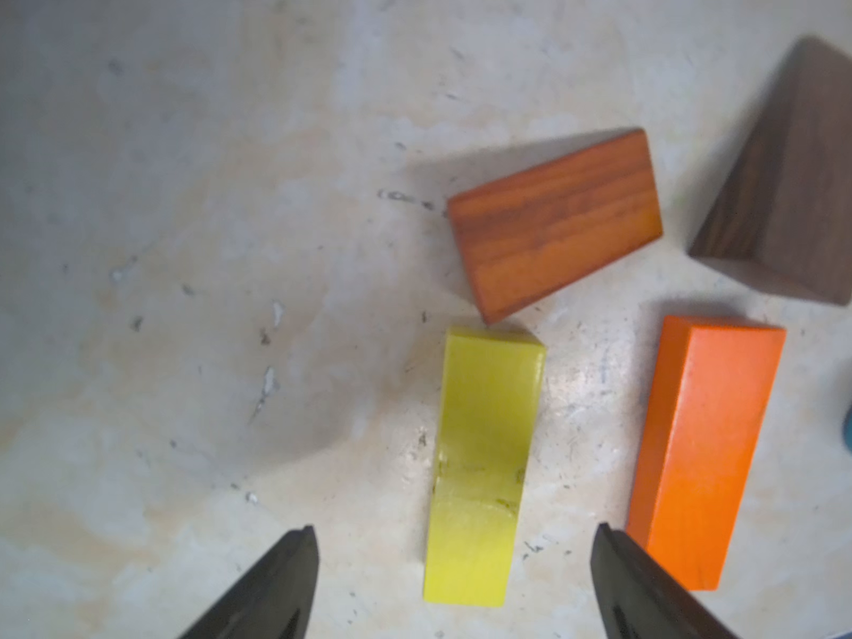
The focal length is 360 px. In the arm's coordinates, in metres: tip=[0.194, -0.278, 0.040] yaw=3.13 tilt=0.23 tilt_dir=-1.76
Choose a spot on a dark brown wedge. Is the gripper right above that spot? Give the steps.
Dark brown wedge: at (805, 176)
Where the gripper would land: (443, 512)
Error right in the image ≈ 0.091 m
Error up in the image ≈ 0.087 m
Image right, in the arm's axes = (cos(yaw), sin(yaw)) = (cos(3.13), sin(3.13)) = (-1.000, 0.012)
Image up, in the arm's axes = (-sin(yaw), cos(yaw)) = (-0.012, -1.000)
Move = error right × image right + error up × image up = 0.091 × (-1.000, 0.012) + 0.087 × (-0.012, -1.000) = (-0.092, -0.086) m
New position = tip + move = (0.194, -0.278) + (-0.092, -0.086) = (0.102, -0.364) m
Length of the move = √((-0.092)² + (-0.086)²) = 0.126 m
Lined up (within 0.02 m)? 0.126 ≥ 0.02, so no
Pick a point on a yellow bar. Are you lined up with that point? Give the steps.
Yellow bar: at (483, 464)
Where the gripper would land: (443, 512)
Error right in the image ≈ 0.011 m
Error up in the image ≈ 0.015 m
Image right, in the arm's axes = (cos(yaw), sin(yaw)) = (cos(3.13), sin(3.13)) = (-1.000, 0.012)
Image up, in the arm's axes = (-sin(yaw), cos(yaw)) = (-0.012, -1.000)
Move = error right × image right + error up × image up = 0.011 × (-1.000, 0.012) + 0.015 × (-0.012, -1.000) = (-0.011, -0.015) m
New position = tip + move = (0.194, -0.278) + (-0.011, -0.015) = (0.183, -0.293) m
Length of the move = √((-0.011)² + (-0.015)²) = 0.019 m
Lined up (within 0.02 m)? 0.019 < 0.02, so yes
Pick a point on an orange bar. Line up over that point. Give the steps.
Orange bar: at (705, 448)
Where the gripper would land: (443, 512)
Error right in the image ≈ 0.079 m
Error up in the image ≈ 0.016 m
Image right, in the arm's axes = (cos(yaw), sin(yaw)) = (cos(3.13), sin(3.13)) = (-1.000, 0.012)
Image up, in the arm's axes = (-sin(yaw), cos(yaw)) = (-0.012, -1.000)
Move = error right × image right + error up × image up = 0.079 × (-1.000, 0.012) + 0.016 × (-0.012, -1.000) = (-0.079, -0.015) m
New position = tip + move = (0.194, -0.278) + (-0.079, -0.015) = (0.115, -0.293) m
Length of the move = √((-0.079)² + (-0.015)²) = 0.080 m
Lined up before moving (within 0.02 m)? 0.080 ≥ 0.02, so no
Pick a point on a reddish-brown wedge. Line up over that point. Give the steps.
Reddish-brown wedge: at (553, 223)
Where the gripper would land: (443, 512)
Error right in the image ≈ 0.027 m
Error up in the image ≈ 0.076 m
Image right, in the arm's axes = (cos(yaw), sin(yaw)) = (cos(3.13), sin(3.13)) = (-1.000, 0.012)
Image up, in the arm's axes = (-sin(yaw), cos(yaw)) = (-0.012, -1.000)
Move = error right × image right + error up × image up = 0.027 × (-1.000, 0.012) + 0.076 × (-0.012, -1.000) = (-0.028, -0.076) m
New position = tip + move = (0.194, -0.278) + (-0.028, -0.076) = (0.166, -0.354) m
Length of the move = √((-0.028)² + (-0.076)²) = 0.081 m
Lined up before moving (within 0.02 m)? 0.081 ≥ 0.02, so no
